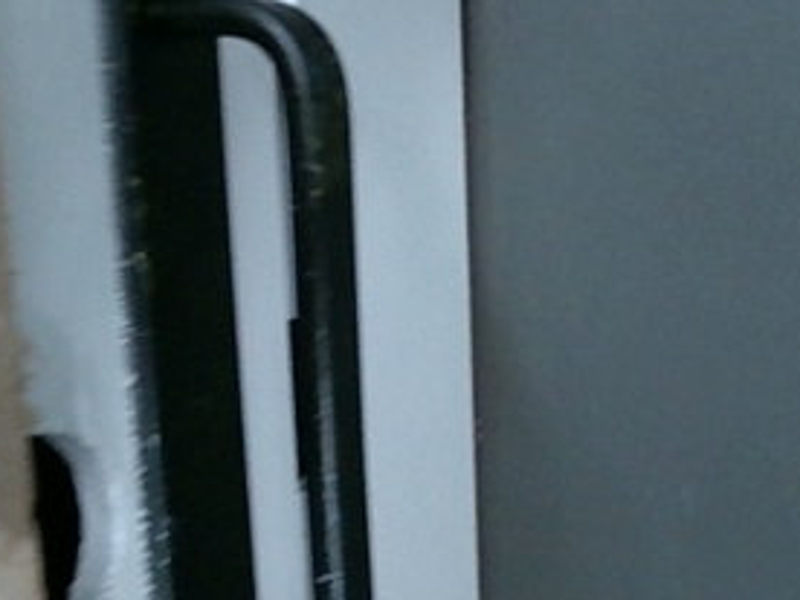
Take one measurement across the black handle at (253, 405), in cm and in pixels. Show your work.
Physical span: about 3.6 cm
Edges: (150, 414), (358, 396)
Apparent span = sqrt((358 - 150)^2 + (414 - 396)^2) = 209 px
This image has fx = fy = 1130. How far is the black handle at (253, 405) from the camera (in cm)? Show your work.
Depth = focal length * physical span / apparent span = 1130 * 3.6 / 209 = 19.5 cm
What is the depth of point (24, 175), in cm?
16.5
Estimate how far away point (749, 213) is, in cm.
32.4
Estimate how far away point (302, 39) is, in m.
0.18
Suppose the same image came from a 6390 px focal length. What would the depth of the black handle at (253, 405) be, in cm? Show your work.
Depth = focal length * physical span / apparent span = 6390 * 3.6 / 209 = 110.1 cm
